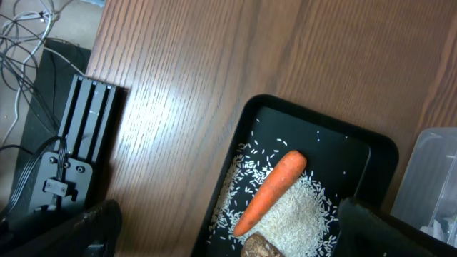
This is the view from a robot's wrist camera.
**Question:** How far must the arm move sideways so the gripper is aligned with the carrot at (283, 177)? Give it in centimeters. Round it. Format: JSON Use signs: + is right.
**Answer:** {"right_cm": 6}

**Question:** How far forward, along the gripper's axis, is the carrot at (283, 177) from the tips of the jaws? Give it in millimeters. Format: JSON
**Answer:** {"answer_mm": 156}

